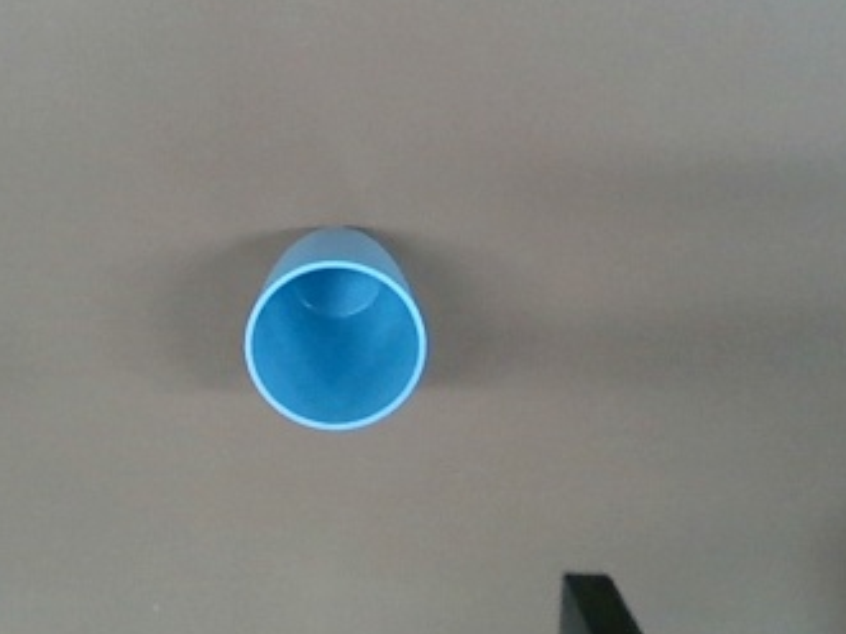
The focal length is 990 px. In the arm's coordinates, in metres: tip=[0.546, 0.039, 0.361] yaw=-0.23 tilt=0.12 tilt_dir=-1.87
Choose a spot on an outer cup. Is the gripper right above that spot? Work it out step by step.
Outer cup: pixel (333, 323)
Going straight down, the gripper lands at: (321, 186)
Gap right in the image ~ 0.006 m
Gap up in the image ~ -0.073 m
Image right, in the arm's axes = (cos(yaw), sin(yaw)) = (cos(-0.23), sin(-0.23)) = (0.974, -0.228)
Image up, in the arm's axes = (-sin(yaw), cos(yaw)) = (0.228, 0.974)
Move = gap right * image right + gap up * image up = 0.006 * (0.974, -0.228) + (-0.073) * (0.228, 0.974) = (-0.011, -0.072) m
Target = tip + move = (0.546, 0.039) + (-0.011, -0.072) = (0.535, -0.033) m
Length of the move = sqrt((-0.011)**2 + (-0.072)**2) = 0.073 m
Lined up (within 0.02 m)? 0.073 >= 0.02, so no
